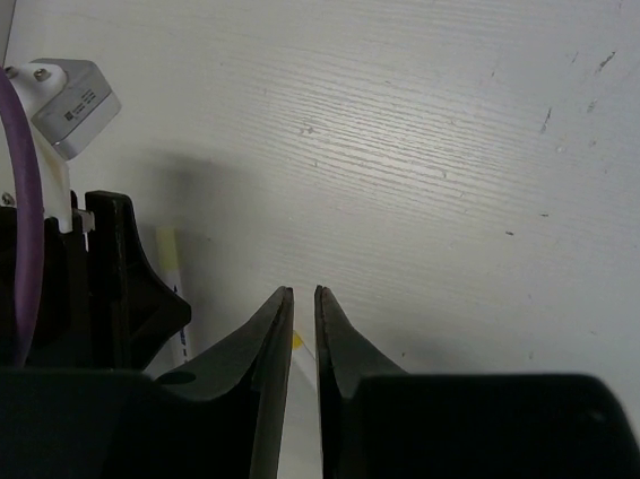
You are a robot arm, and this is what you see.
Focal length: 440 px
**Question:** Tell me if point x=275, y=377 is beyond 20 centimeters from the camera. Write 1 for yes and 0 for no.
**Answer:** 0

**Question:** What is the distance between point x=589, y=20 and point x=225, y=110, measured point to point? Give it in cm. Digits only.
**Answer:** 22.8

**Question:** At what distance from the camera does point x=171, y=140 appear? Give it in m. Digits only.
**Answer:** 0.315

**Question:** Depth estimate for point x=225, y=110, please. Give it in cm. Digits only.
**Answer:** 30.5

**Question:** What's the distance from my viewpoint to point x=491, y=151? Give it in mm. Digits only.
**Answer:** 265

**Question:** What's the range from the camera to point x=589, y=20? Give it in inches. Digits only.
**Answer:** 9.9

